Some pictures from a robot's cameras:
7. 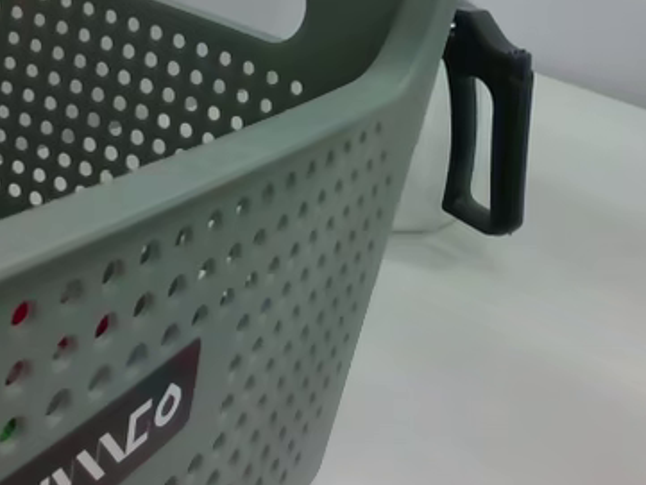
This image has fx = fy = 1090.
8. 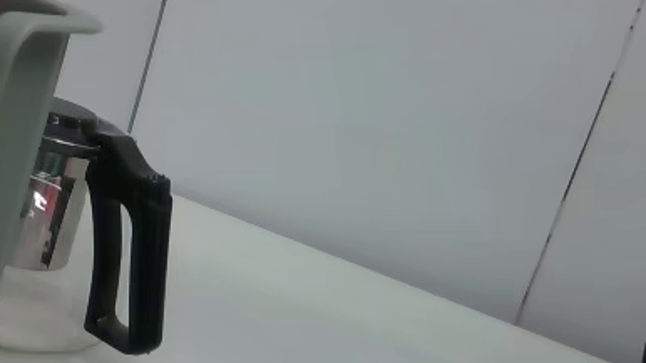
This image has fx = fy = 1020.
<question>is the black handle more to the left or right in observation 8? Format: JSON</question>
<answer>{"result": "left"}</answer>
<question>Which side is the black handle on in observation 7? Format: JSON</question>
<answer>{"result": "right"}</answer>
